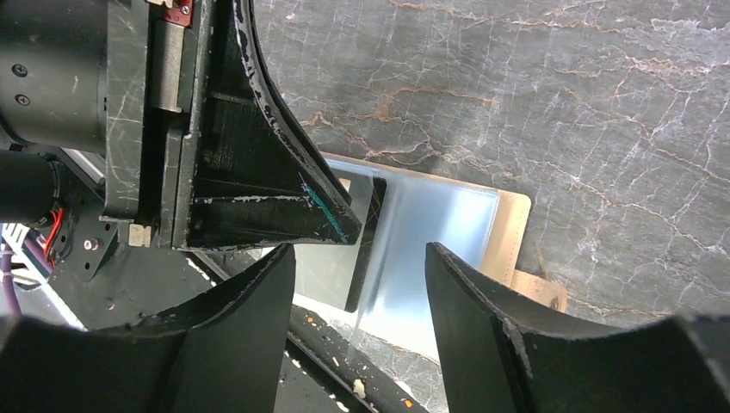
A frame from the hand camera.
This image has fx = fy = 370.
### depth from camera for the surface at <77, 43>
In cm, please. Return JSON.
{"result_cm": 11.3}

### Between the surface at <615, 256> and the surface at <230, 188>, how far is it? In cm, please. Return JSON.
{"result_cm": 19.2}

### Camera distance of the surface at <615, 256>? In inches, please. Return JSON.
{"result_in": 7.5}

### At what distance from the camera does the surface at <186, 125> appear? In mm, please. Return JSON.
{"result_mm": 124}

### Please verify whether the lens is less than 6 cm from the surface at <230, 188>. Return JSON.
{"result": false}

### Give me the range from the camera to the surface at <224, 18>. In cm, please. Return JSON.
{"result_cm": 11.5}

